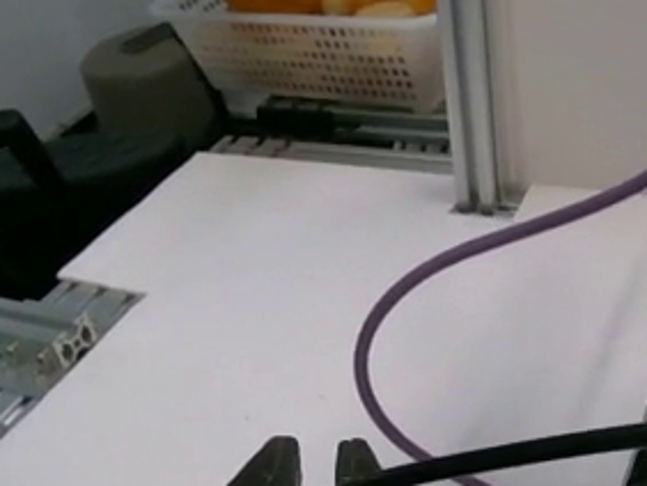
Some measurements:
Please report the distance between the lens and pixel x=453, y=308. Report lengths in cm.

Looks like 61.2 cm.

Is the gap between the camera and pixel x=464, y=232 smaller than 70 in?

yes

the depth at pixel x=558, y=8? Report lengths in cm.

61.8 cm or so.

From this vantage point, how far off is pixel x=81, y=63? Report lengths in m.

2.615 m.

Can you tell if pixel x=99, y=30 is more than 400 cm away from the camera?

no

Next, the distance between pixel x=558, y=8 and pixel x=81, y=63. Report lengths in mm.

My estimate is 2192 mm.

